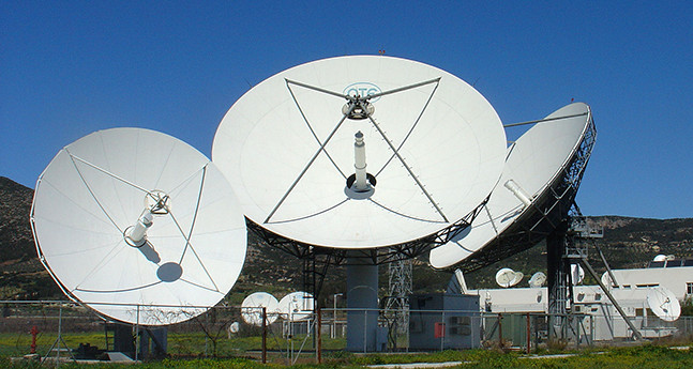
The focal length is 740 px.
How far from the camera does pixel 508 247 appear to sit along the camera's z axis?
41375 millimetres

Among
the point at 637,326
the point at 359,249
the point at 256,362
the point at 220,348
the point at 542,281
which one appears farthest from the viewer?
the point at 542,281

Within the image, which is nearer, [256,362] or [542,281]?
[256,362]

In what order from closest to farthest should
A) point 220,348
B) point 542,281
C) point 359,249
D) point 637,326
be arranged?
point 359,249
point 220,348
point 637,326
point 542,281

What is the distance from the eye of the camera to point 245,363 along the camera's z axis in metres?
23.8

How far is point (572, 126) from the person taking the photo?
3841 centimetres

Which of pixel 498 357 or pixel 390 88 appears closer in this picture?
pixel 498 357

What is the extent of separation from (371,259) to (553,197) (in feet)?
33.7

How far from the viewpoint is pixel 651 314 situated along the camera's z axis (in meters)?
64.8

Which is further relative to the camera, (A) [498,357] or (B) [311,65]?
(B) [311,65]

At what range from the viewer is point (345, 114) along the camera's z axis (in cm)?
3228

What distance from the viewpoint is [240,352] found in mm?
34750

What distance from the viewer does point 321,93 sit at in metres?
35.7

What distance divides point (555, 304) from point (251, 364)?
2675 cm

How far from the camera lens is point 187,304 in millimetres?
27594

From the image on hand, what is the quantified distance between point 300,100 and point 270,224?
269 inches

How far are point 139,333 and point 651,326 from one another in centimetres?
4163

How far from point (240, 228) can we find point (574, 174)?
18.7 meters

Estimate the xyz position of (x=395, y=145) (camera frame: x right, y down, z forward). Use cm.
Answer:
(231, -181, 3453)

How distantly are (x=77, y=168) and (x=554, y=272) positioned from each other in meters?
29.9

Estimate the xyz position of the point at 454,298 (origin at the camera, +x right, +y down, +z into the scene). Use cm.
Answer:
(597, 632, 4059)

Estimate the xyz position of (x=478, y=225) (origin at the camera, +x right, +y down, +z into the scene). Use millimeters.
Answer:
(7623, 2355, 42562)

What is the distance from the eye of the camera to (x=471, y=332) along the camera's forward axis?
36344mm
